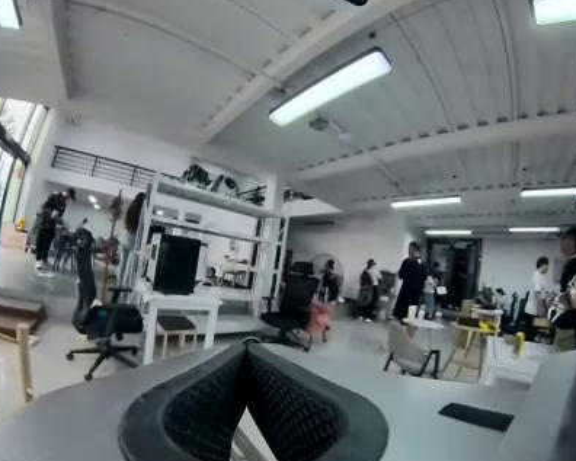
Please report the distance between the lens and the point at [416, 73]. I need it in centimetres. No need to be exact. 165
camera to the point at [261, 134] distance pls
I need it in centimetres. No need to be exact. 293
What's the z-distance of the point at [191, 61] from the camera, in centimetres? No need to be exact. 164
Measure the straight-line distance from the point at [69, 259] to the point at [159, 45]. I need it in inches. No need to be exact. 175
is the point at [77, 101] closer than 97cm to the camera No
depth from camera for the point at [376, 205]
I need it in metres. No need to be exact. 4.93
